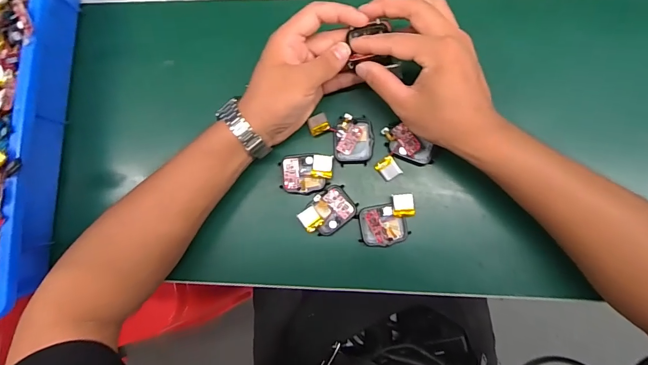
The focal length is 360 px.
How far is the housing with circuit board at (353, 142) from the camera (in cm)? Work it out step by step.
Edge pixels: (348, 113), (348, 163)
Real size ≈ 5.0 cm
Size in the image = 163 − 113 = 50 px
Depth = focal length × real size / size in the image = 360 × 5.0 / 50 = 36.0 cm
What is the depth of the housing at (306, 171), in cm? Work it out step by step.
Edge pixels: (282, 174), (332, 174)
Real size ≈ 5.0 cm
Size in the image = 332 − 282 = 50 px
Depth = focal length × real size / size in the image = 360 × 5.0 / 50 = 36.0 cm
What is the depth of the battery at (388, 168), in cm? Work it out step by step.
Edge pixels: (381, 159), (393, 178)
Real size ≈ 2.2 cm
Size in the image = √((393 − 381)² + (178 − 159)²) = 22 px
Depth = focal length × real size / size in the image = 360 × 2.2 / 22 = 36.0 cm
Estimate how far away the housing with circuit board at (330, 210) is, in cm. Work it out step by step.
Edge pixels: (304, 229), (349, 197)
Real size ≈ 5.3 cm
Size in the image = √((349 − 304)² + (229 − 197)²) = 55 px
Depth = focal length × real size / size in the image = 360 × 5.3 / 55 = 34.7 cm
